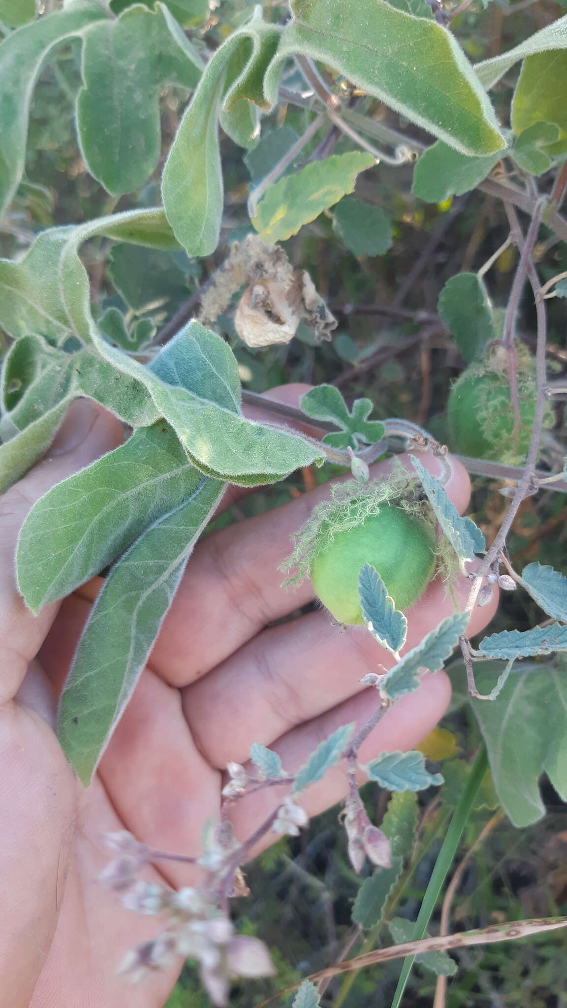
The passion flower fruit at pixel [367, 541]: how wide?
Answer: 2.5cm
